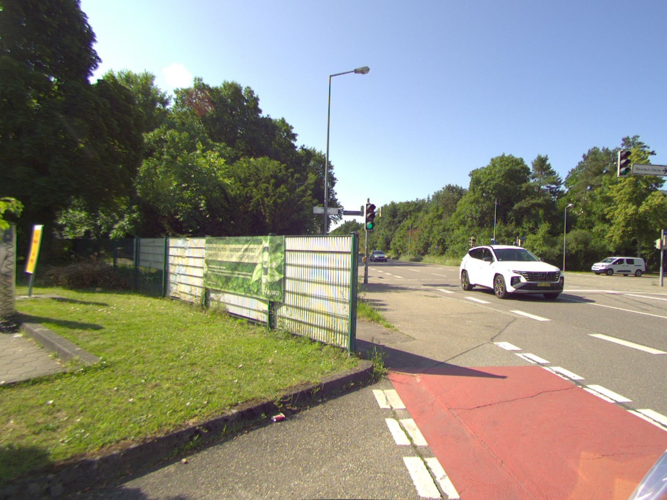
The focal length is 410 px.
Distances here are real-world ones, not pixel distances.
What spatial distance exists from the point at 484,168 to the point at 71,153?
192 ft

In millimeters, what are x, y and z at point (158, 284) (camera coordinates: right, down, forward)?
(-4539, 865, 10946)

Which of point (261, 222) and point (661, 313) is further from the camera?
point (261, 222)

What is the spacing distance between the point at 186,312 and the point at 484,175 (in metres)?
58.0

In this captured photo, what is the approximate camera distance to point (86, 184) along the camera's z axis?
13945mm

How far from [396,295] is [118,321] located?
831 centimetres

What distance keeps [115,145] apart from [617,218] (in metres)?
46.6

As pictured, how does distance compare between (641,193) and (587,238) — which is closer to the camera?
(641,193)

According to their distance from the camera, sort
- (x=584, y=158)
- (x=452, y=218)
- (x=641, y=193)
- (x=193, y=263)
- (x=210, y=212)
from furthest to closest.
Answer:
1. (x=452, y=218)
2. (x=584, y=158)
3. (x=641, y=193)
4. (x=210, y=212)
5. (x=193, y=263)

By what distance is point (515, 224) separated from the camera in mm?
53060

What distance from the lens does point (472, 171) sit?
72.7 meters

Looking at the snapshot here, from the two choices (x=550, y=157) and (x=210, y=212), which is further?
(x=550, y=157)

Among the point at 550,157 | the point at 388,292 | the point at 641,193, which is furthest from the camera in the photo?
the point at 550,157

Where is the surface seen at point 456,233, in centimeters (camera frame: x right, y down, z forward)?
(1860, -234, 6211)

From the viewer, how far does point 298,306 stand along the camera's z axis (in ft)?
20.4

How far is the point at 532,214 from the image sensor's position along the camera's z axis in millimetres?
56085

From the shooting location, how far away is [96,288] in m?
11.0

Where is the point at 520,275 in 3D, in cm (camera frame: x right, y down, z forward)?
(542, 71, 1184)

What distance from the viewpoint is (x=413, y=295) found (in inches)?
509

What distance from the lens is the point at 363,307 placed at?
9.13 metres

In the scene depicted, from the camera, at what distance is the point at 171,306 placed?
8713 mm

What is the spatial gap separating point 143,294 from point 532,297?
11.1m

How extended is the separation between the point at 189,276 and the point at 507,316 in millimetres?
7089
